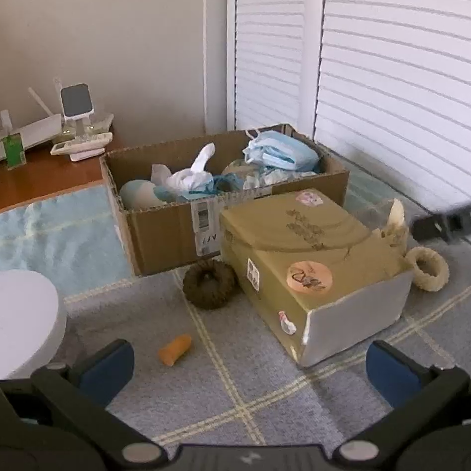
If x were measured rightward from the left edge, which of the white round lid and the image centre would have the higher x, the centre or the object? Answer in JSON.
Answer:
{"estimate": "the centre"}
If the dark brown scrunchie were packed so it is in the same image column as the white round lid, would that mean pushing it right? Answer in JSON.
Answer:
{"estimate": "no"}
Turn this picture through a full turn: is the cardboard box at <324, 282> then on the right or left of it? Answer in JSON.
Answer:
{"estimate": "right"}
